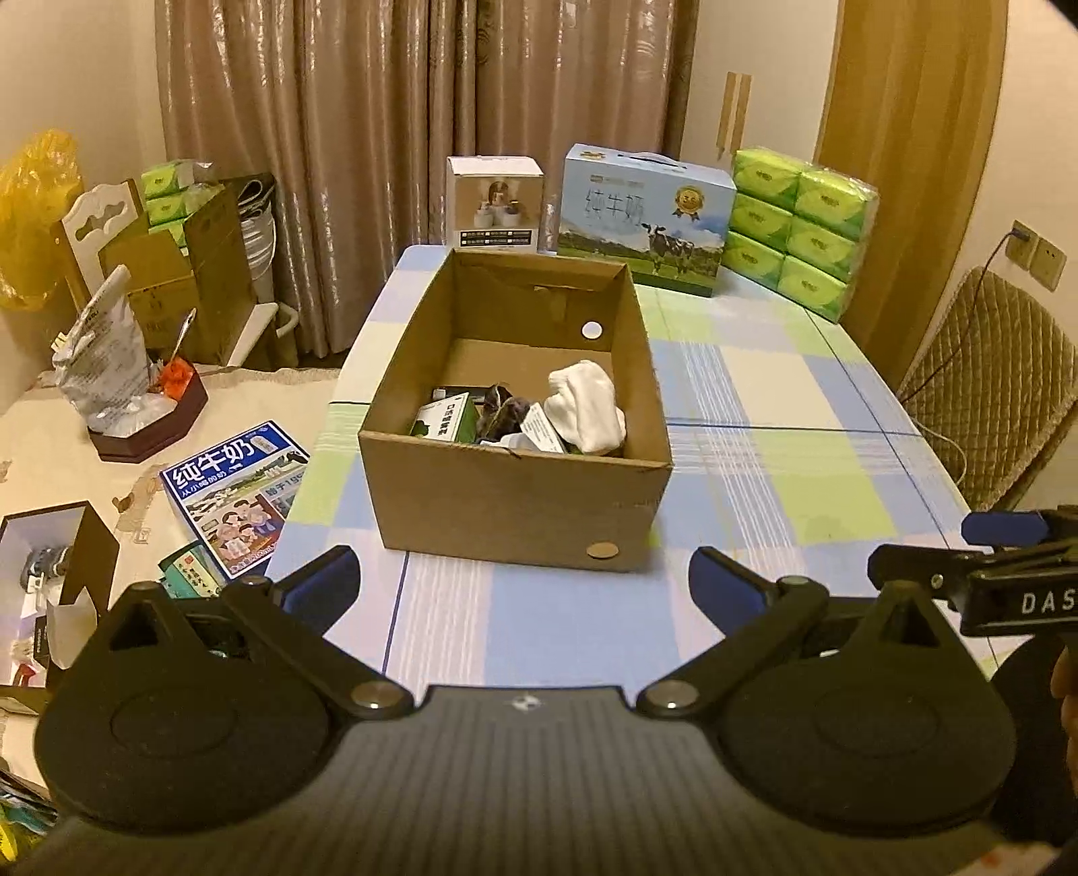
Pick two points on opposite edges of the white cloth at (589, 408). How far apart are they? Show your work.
Physical span ≈ 6.4 cm
Opposite edges: (551, 423), (614, 399)
Span in the image = √((614 − 551)² + (423 − 399)²) = 67 px
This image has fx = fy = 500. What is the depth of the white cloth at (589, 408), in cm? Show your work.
Depth = focal length × physical span ÷ span in the image = 500 × 6.4 ÷ 67 = 47.8 cm
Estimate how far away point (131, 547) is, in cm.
65.6
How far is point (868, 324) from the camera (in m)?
0.97
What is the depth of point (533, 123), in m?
1.41
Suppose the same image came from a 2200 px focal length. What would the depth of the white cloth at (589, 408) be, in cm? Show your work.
Depth = focal length × physical span ÷ span in the image = 2200 × 6.4 ÷ 67 = 210.1 cm
